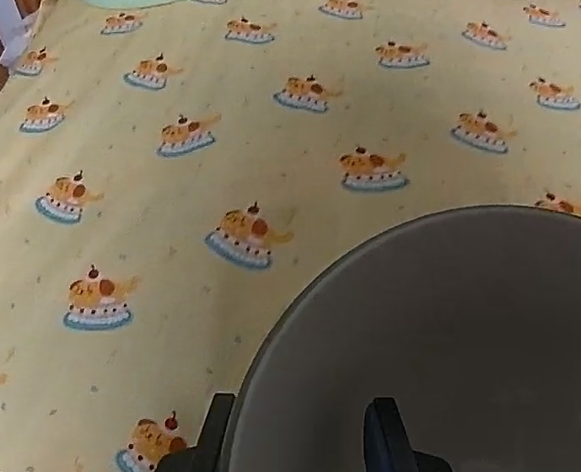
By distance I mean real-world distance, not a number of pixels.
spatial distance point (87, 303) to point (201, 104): 0.149 meters
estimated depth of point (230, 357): 0.229 meters
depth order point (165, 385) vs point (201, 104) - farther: point (201, 104)
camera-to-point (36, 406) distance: 0.215 meters
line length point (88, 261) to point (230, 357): 0.096 meters
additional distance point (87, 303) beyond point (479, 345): 0.117 meters
